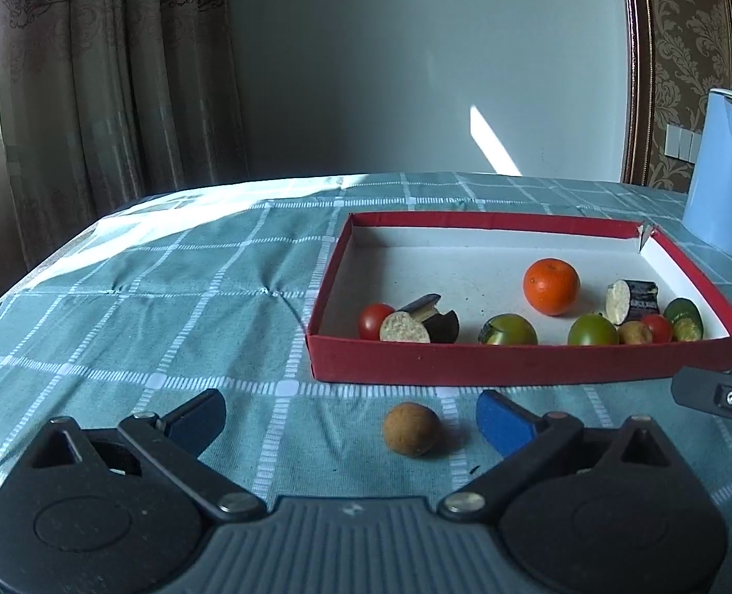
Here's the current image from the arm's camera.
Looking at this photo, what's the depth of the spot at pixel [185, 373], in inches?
8.7
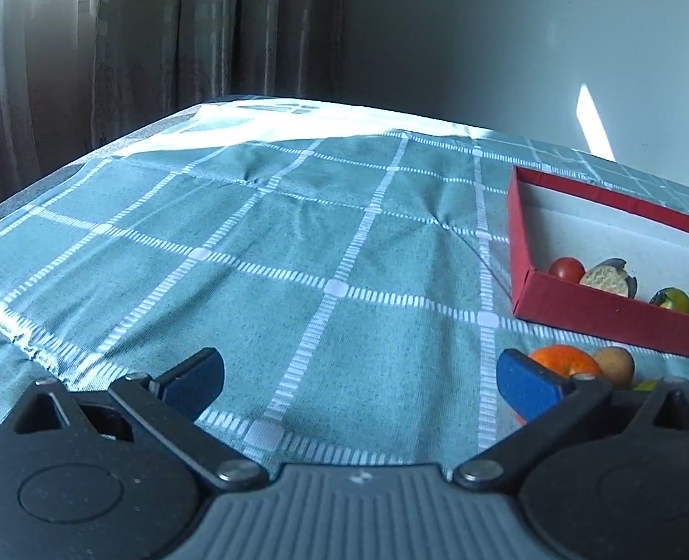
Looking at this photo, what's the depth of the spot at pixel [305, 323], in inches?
8.3
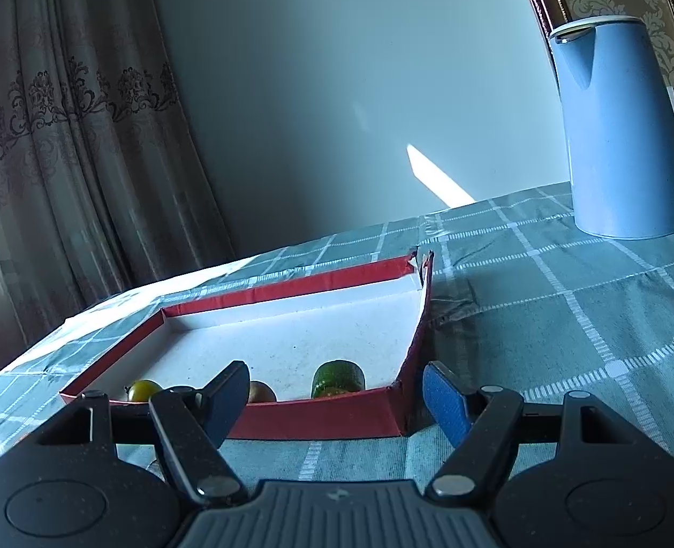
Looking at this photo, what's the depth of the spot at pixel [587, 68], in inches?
11.7
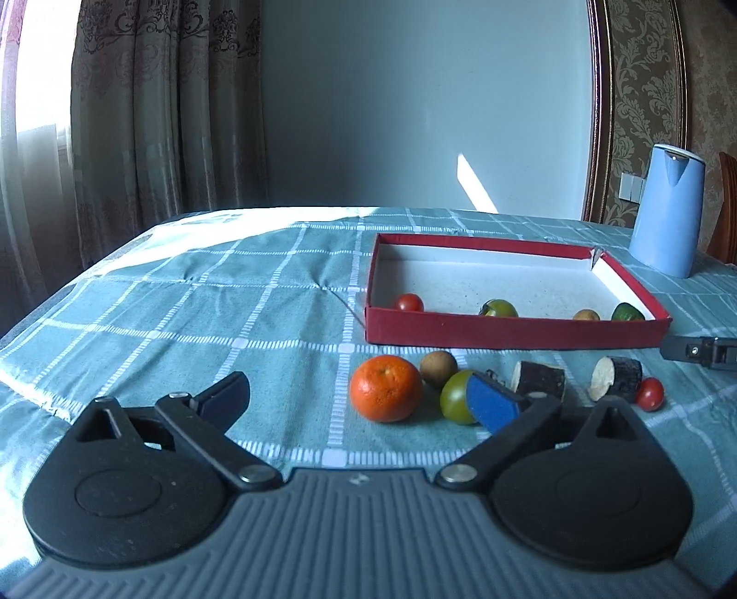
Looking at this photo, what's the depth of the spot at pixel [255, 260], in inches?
16.9
